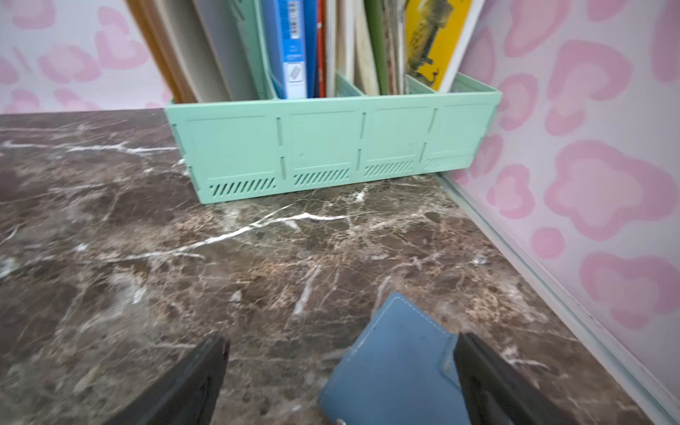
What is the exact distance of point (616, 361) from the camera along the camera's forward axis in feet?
0.667

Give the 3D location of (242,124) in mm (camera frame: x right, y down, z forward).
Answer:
(-79, -69, 200)

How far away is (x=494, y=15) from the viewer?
0.298m

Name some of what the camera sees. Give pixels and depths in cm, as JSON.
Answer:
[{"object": "blue case", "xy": [397, 367], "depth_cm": 12.6}]

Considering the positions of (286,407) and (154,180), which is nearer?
(286,407)

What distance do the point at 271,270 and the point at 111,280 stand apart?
0.113m

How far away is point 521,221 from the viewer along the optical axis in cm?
29.3

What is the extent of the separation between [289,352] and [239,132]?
164 mm

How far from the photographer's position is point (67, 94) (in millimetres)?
380

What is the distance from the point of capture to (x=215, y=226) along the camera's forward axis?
0.217m

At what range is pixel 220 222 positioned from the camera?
221 millimetres

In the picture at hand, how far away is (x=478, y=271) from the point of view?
0.200m

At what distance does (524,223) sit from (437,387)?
0.839 feet

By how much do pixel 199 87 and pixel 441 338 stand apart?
26.0 centimetres

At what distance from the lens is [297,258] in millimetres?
198

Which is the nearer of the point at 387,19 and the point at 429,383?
the point at 429,383

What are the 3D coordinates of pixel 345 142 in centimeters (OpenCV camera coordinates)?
(0.8, -6.5, 23.9)

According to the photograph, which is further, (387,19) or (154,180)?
(154,180)
